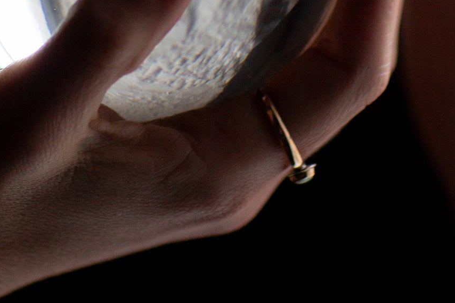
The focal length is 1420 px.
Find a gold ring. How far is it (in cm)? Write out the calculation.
Location: (287, 144)
Edge pixels: (261, 90), (306, 182)
Apparent size = √((306 − 261)² + (182 − 90)²) = 102 px
Physical size ≈ 2.3 cm
Depth = focal length × physical size ÷ apparent size = 1420 × 2.3 ÷ 102 = 32.0 cm
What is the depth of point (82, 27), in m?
0.263
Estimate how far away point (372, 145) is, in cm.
43.3
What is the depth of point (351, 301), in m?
0.415
